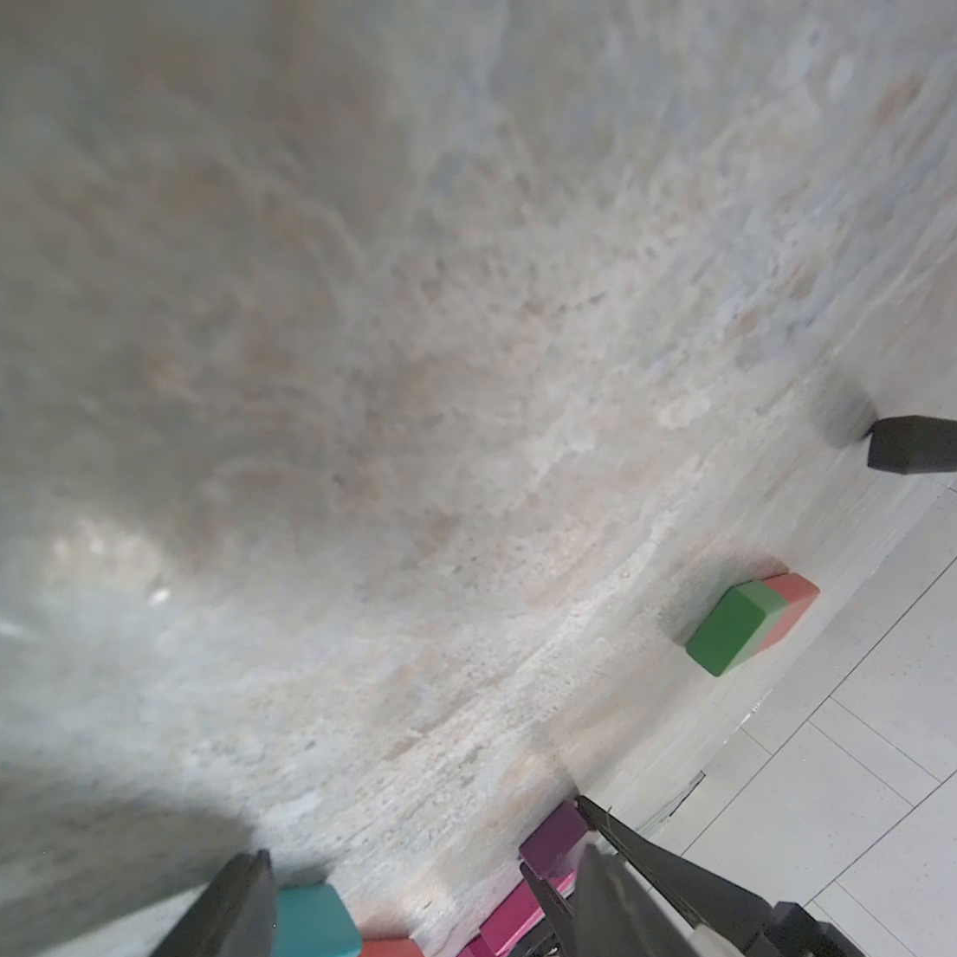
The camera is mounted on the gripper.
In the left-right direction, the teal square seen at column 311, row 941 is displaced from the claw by 2 centimeters to the left.
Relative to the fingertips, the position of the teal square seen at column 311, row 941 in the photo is lower.
